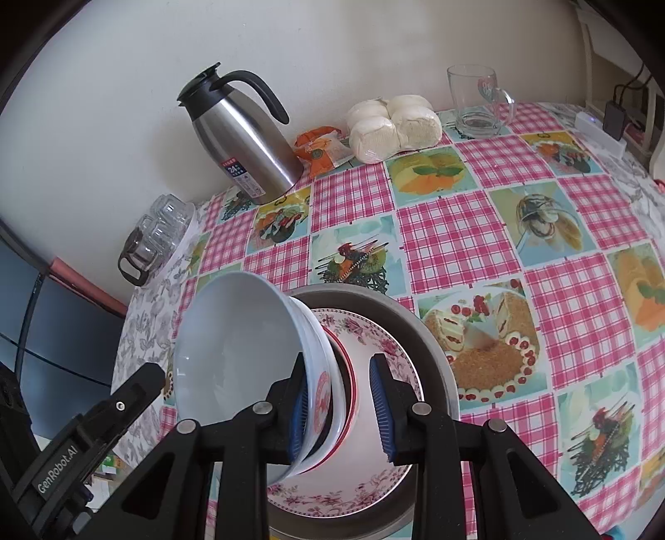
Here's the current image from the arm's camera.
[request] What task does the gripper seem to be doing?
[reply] It seems to be reaching for the stacked bowls and dishes, perhaps to pick one up.
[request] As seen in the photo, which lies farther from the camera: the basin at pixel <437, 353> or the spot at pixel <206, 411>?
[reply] The basin at pixel <437, 353>.
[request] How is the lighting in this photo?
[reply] Bright enough, soft and indoor
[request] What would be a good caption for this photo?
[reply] A robot gripper reaches over nested dishes on a table with a pink checked, food-patterned tablecloth.
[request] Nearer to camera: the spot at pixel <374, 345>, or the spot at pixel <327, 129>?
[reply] The spot at pixel <374, 345>.
